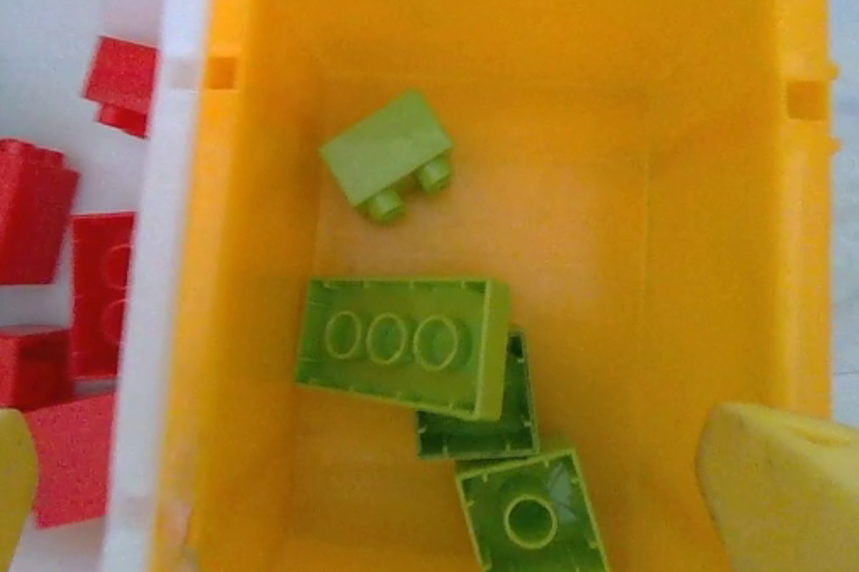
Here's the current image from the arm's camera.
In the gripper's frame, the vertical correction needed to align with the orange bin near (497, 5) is 0.045 m up.
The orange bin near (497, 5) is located 0.097 m from the end effector's fingertips.
